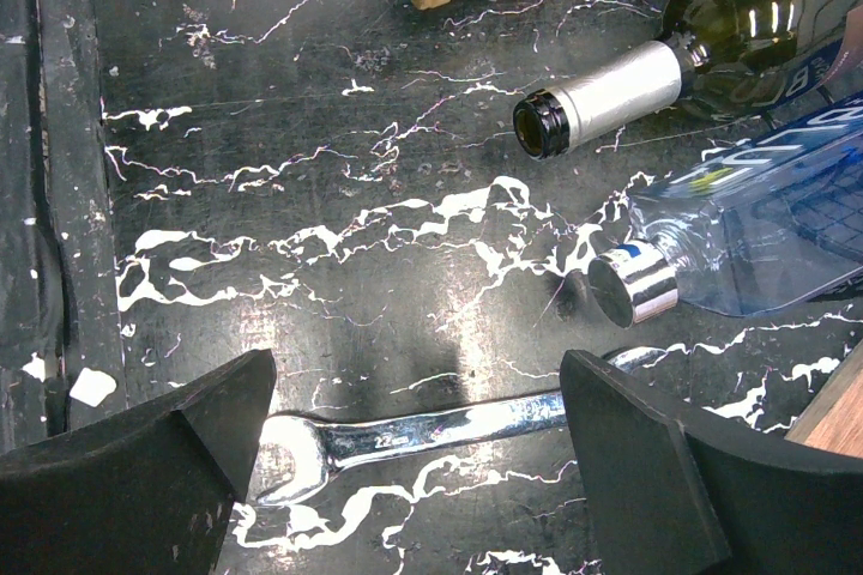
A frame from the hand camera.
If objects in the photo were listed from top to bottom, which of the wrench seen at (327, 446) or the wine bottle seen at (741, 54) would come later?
The wrench
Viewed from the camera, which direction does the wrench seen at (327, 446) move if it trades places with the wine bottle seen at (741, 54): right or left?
Right
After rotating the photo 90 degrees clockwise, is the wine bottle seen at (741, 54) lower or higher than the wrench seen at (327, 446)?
Lower
